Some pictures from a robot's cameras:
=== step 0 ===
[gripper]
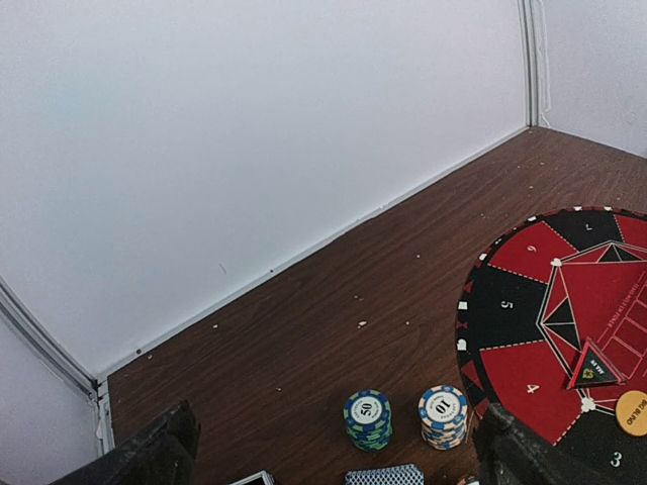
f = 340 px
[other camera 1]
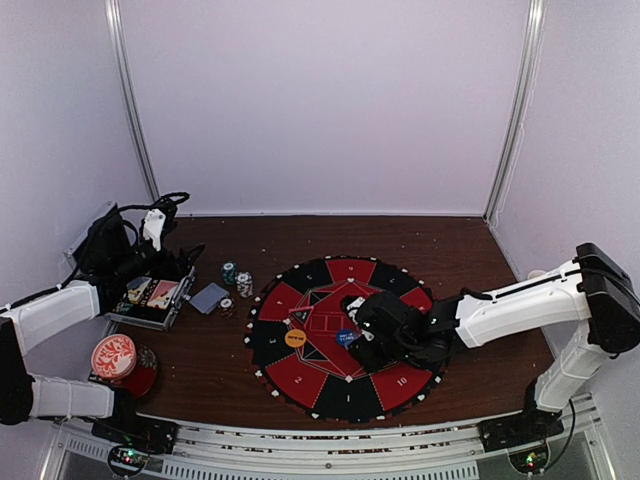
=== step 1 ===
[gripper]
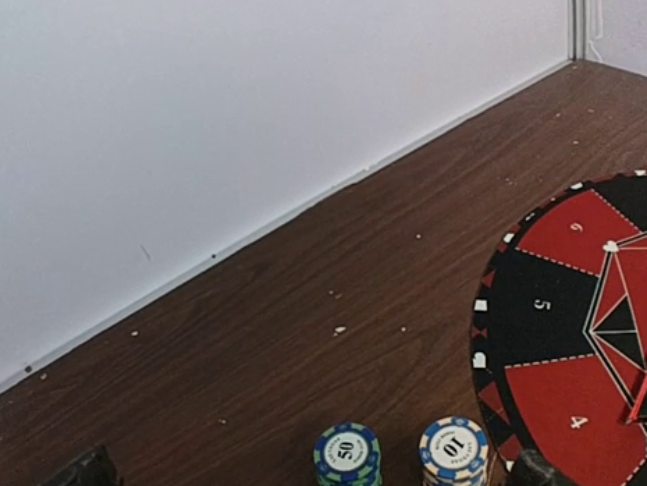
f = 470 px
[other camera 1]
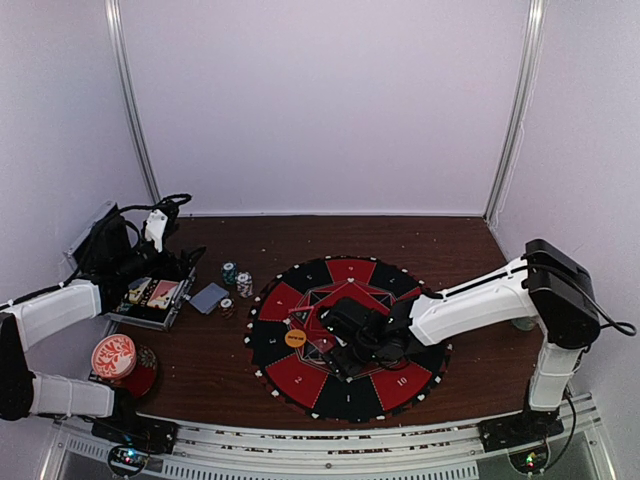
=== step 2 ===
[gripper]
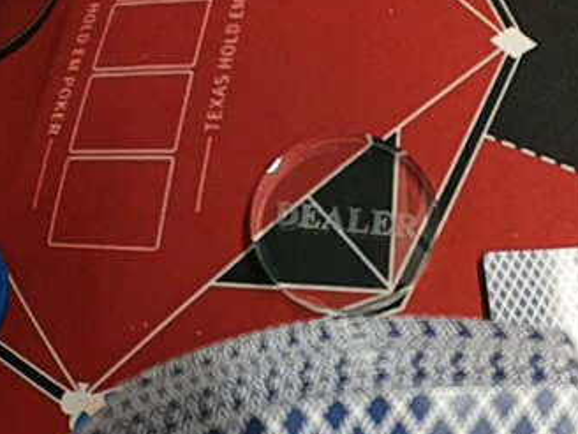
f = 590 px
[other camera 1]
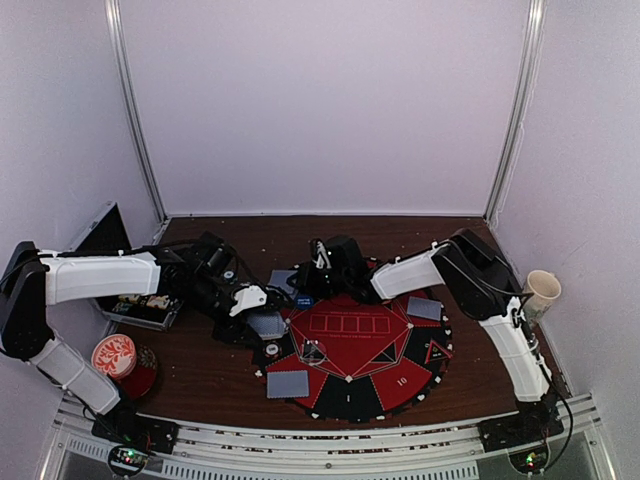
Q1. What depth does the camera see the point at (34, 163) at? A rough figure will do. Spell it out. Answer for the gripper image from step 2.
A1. twenty-two centimetres

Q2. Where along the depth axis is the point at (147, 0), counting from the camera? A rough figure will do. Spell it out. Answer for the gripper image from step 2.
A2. twenty-four centimetres

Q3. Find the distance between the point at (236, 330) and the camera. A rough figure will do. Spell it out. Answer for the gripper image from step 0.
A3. forty-five centimetres

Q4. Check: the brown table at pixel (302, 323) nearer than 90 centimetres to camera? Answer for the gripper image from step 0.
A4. yes

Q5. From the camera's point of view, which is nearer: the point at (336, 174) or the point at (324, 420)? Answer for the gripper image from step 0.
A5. the point at (324, 420)

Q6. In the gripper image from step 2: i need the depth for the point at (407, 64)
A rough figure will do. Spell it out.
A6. twenty-one centimetres

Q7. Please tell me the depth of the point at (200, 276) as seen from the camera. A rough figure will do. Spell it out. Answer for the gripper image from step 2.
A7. twenty centimetres

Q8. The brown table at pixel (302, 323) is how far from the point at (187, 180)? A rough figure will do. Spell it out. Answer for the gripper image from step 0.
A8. twenty-five centimetres

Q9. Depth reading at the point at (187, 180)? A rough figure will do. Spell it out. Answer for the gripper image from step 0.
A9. forty-three centimetres

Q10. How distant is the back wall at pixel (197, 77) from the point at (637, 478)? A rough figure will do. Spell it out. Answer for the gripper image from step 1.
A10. fifty-two centimetres

